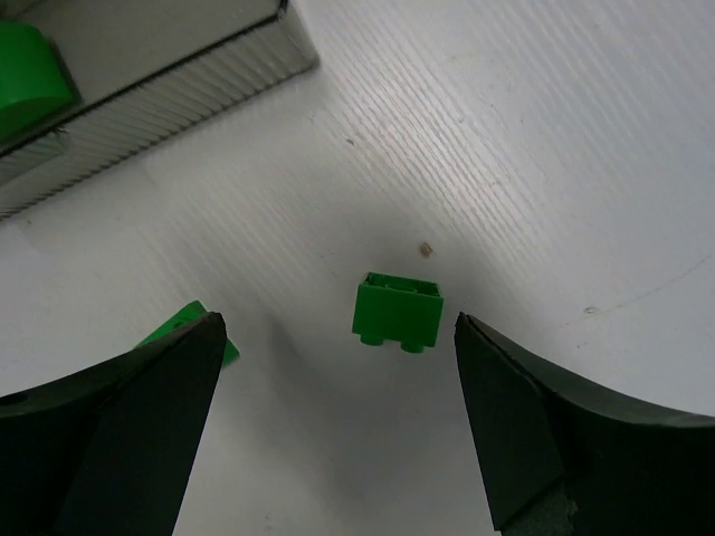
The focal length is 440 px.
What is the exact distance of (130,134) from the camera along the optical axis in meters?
0.169

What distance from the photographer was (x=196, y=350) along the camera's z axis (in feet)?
0.409

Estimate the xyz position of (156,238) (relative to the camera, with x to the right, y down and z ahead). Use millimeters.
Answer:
(-92, -17, 200)

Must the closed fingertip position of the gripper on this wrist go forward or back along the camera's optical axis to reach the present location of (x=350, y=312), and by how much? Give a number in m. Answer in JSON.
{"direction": "forward", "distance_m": 0.046}

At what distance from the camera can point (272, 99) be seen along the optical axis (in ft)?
0.608

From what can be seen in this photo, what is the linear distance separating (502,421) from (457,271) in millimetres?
92

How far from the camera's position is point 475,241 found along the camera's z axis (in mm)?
185

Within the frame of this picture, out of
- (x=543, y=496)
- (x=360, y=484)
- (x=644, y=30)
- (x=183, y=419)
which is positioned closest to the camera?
(x=543, y=496)

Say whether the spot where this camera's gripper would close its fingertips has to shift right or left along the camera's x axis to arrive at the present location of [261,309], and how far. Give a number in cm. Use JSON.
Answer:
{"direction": "left", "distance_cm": 3.7}

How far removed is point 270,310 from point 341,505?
0.101 m

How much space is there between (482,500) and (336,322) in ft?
0.353

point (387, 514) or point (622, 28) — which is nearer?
point (622, 28)

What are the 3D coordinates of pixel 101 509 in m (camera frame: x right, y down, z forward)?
(-0.047, 0.043, 0.080)

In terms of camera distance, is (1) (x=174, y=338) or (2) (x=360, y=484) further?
(2) (x=360, y=484)

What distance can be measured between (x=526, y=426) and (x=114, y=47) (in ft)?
0.709

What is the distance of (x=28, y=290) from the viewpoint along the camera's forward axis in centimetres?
21.2

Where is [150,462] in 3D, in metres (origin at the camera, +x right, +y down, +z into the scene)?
(-0.047, 0.042, 0.098)

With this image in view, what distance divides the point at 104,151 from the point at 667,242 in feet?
0.757

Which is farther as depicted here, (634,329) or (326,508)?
(326,508)

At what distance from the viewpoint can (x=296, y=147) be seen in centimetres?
18.7

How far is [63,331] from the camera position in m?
0.213

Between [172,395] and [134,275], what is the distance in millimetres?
116

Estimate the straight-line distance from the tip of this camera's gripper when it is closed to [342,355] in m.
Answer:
0.053

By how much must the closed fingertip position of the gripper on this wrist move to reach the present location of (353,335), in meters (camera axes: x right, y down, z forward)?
(0.004, 0.011, 0.047)

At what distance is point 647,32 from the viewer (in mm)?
166

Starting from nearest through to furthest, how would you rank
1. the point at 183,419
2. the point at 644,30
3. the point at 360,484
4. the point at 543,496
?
the point at 543,496, the point at 183,419, the point at 644,30, the point at 360,484

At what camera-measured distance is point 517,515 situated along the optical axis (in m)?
0.093
